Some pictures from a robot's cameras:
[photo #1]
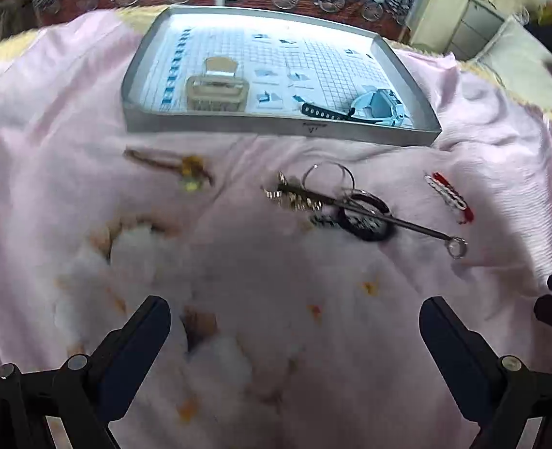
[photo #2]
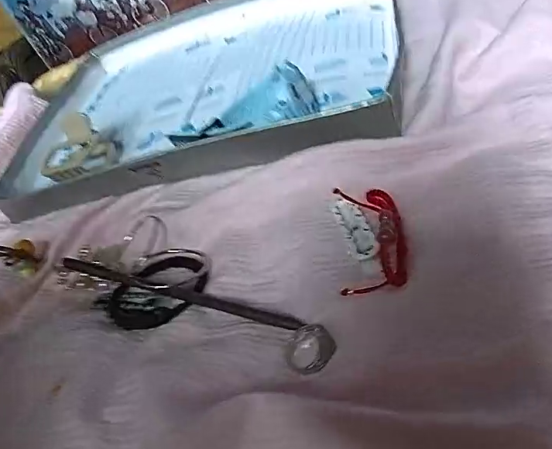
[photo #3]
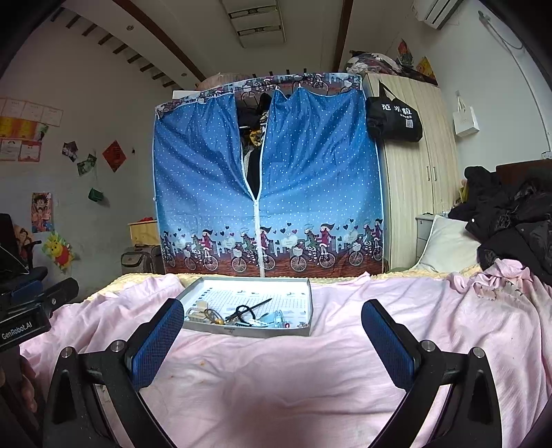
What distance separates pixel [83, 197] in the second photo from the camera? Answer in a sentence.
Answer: Pixel [83, 197] in the second photo has a depth from the camera of 34.9 cm.
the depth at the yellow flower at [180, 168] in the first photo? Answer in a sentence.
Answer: The yellow flower at [180, 168] in the first photo is at a depth of 23.5 cm.
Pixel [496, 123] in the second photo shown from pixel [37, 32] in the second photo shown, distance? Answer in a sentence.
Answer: The direct distance between pixel [496, 123] in the second photo shown and pixel [37, 32] in the second photo shown works out to 136.2 cm.
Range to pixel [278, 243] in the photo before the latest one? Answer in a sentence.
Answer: The depth at pixel [278, 243] in the photo before the latest one is 24.3 cm.
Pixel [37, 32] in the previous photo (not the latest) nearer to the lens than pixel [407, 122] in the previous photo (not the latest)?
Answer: no
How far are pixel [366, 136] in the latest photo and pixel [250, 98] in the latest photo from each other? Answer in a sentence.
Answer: Pixel [366, 136] in the latest photo and pixel [250, 98] in the latest photo sit about 81.7 cm from each other.
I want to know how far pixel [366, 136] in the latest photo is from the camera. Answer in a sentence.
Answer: In camera coordinates, pixel [366, 136] in the latest photo has a depth of 111.0 cm.
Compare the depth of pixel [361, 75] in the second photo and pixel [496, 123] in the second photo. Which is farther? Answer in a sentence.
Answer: Between pixel [361, 75] in the second photo and pixel [496, 123] in the second photo, the more distant from the lens is pixel [361, 75] in the second photo.
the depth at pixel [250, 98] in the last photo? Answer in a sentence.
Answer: Measured from the camera, pixel [250, 98] in the last photo is 122.3 cm away.
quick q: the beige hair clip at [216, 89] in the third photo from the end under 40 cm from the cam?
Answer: yes
